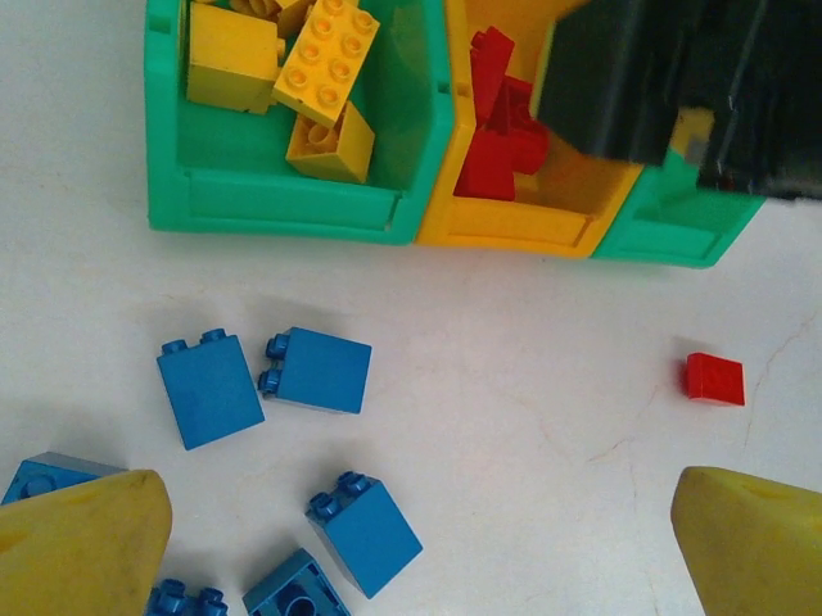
Query: The green bin at x=283, y=205 closer than 40 cm to the fingertips?
a) No b) Yes
Result: b)
